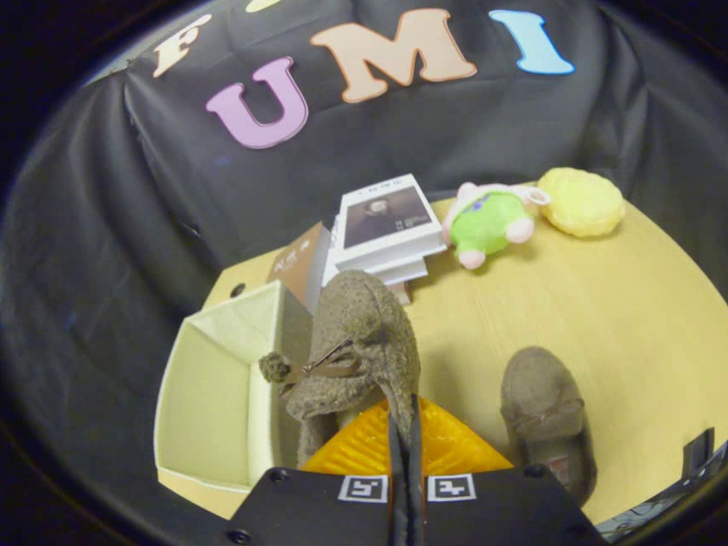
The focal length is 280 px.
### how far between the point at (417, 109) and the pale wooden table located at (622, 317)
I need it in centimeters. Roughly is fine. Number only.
71

